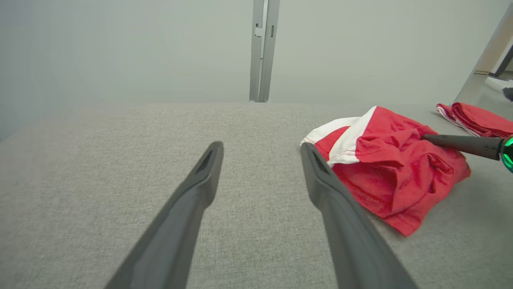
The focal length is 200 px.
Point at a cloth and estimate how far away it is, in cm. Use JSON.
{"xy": [399, 173], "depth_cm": 19.1}
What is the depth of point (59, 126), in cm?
32.2
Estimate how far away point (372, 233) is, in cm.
6.2
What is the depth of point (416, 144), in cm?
23.3
